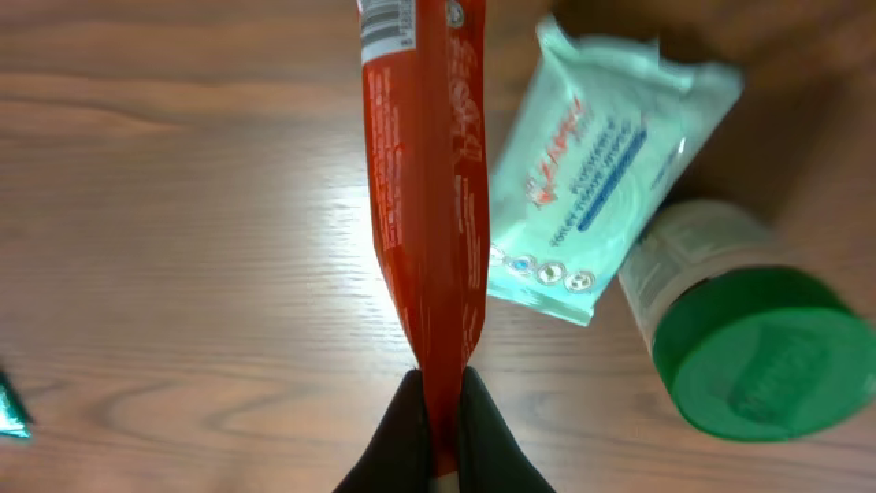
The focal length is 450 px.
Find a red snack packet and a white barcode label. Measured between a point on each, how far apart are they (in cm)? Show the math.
Red snack packet: pixel (420, 33), depth ≈ 8.0 cm
White barcode label: pixel (388, 29), depth ≈ 8.2 cm
Offset in the image plane ≈ 0.6 cm
Depth offset = 8.2 - 8.0 = 0.2 cm
Total distance = √(offset in the image plane² + depth offset²) = √(0.6² + 0.2²) = 0.6 cm
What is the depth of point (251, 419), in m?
0.329
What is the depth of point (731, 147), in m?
0.196
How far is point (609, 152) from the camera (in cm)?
17.5
